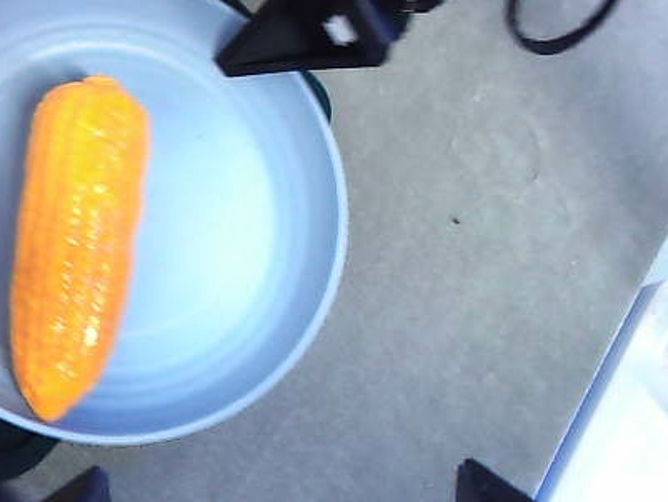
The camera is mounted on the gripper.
To reach the corn from the image centre, should the gripper move towards or away from the image's right edge?
Answer:
Away from
Hit the corn sideways toward the farthest side edge of the frame. Which way is that, right or left?
Answer:
Right
